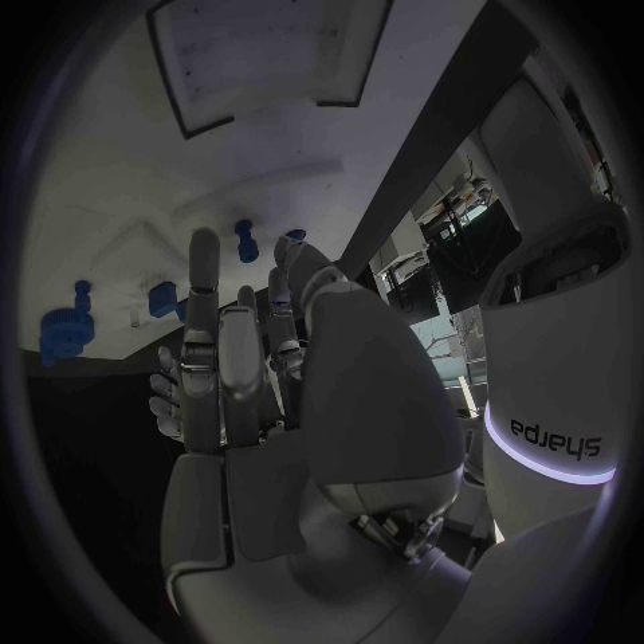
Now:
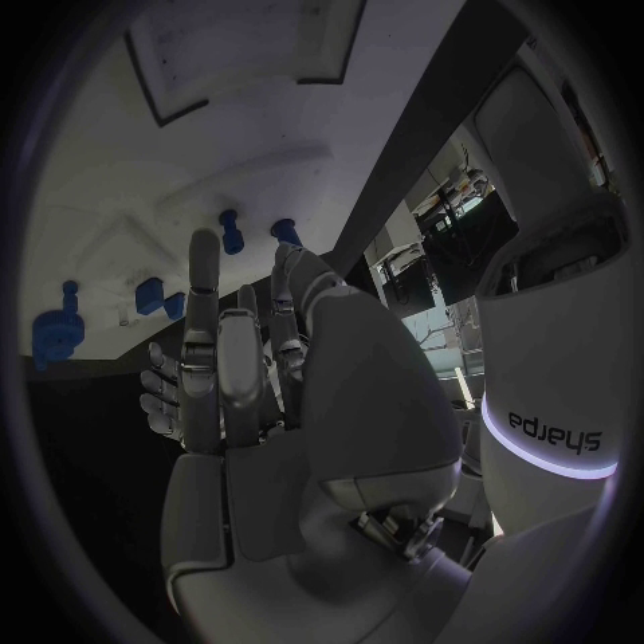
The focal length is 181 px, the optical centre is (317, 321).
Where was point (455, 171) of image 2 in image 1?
[460, 179]
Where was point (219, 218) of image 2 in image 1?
[235, 227]
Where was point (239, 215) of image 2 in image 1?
[254, 225]
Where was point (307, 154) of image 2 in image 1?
[321, 169]
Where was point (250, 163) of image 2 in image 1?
[266, 176]
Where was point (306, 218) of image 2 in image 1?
[317, 229]
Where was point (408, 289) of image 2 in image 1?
[412, 297]
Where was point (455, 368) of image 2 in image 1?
[459, 377]
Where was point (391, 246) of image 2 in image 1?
[396, 254]
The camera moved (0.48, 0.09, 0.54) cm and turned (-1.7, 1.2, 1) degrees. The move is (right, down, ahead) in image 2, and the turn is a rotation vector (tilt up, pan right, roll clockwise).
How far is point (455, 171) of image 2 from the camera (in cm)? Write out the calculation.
Same point in image 1: (460, 179)
Lens distortion: too large to triangulate
Estimated depth ≈ 58.0 cm
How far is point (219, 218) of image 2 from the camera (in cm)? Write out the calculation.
Same point in image 1: (235, 227)
Lens distortion: too large to triangulate
Estimated depth ≈ 9.9 cm
